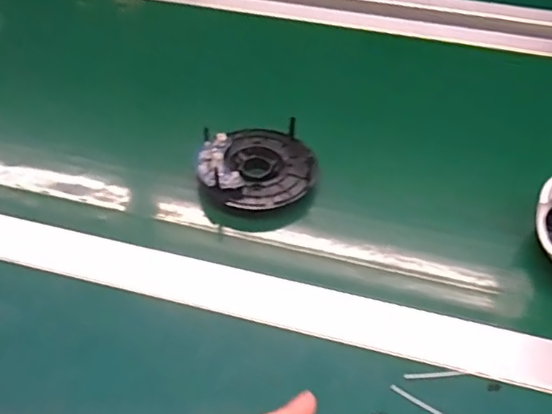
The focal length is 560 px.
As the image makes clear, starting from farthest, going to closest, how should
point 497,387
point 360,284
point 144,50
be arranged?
1. point 144,50
2. point 360,284
3. point 497,387

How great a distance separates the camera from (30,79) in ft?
3.635

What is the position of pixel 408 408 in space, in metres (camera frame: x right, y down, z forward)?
(0.081, 0.124, 0.341)

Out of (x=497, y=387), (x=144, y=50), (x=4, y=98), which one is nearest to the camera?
(x=497, y=387)

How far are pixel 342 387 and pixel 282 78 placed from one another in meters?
1.016

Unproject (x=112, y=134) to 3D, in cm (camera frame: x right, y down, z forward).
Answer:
(-38.1, -16.7, 129.5)

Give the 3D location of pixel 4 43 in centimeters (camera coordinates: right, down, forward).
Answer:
(-49.7, -29.9, 102.2)

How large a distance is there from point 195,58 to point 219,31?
0.272ft

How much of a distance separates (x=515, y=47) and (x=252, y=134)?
2.030 feet

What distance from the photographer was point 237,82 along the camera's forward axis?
129.3cm

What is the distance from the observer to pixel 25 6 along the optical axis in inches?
39.85

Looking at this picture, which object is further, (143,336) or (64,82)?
(64,82)

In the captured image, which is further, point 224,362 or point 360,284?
point 360,284

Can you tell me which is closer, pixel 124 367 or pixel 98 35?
pixel 124 367

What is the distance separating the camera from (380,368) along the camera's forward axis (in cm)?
35.6

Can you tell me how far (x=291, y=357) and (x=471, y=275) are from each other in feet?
0.524

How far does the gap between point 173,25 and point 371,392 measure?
1.026 metres

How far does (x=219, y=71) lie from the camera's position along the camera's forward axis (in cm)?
127.1

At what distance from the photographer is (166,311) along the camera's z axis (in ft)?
1.243

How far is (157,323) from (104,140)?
3.276ft

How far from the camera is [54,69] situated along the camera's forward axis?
3.724 feet

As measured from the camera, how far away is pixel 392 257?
430 millimetres

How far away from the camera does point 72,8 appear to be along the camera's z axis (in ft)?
3.565
